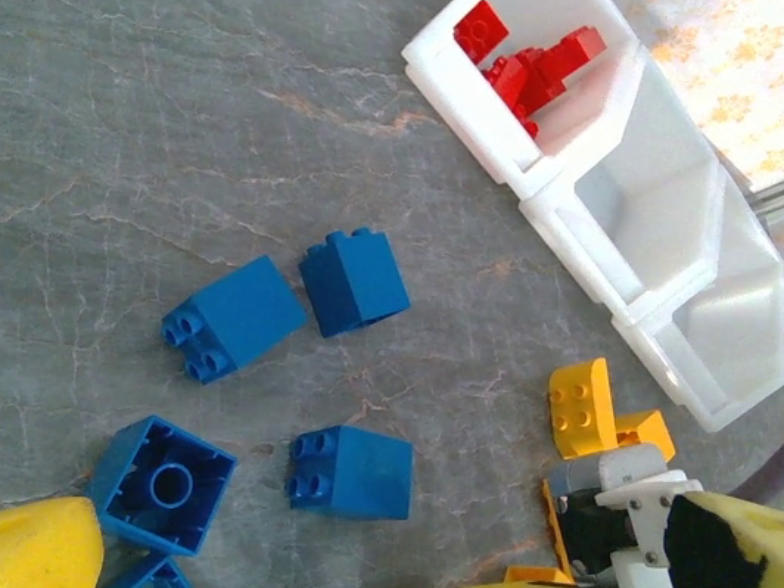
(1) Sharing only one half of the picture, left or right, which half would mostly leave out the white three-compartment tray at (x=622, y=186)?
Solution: Left.
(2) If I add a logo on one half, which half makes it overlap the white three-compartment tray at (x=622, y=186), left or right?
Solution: Right.
